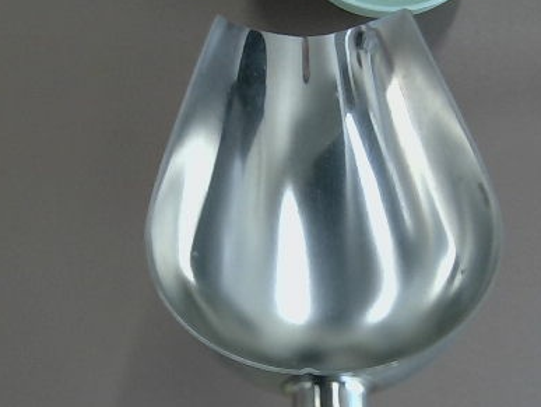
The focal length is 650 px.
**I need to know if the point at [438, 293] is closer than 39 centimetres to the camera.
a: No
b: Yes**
b: Yes

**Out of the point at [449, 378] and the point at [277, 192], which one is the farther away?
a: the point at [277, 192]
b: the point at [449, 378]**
b: the point at [449, 378]

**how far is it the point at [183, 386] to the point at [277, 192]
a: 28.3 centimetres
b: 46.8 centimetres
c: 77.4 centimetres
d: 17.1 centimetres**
a: 28.3 centimetres

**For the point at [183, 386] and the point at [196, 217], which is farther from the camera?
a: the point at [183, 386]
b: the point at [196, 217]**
a: the point at [183, 386]

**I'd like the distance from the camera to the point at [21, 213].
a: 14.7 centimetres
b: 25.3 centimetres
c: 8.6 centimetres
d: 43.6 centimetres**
d: 43.6 centimetres

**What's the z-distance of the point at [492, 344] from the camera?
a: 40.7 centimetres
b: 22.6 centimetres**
a: 40.7 centimetres

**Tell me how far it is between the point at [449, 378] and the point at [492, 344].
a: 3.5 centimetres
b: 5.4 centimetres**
a: 3.5 centimetres

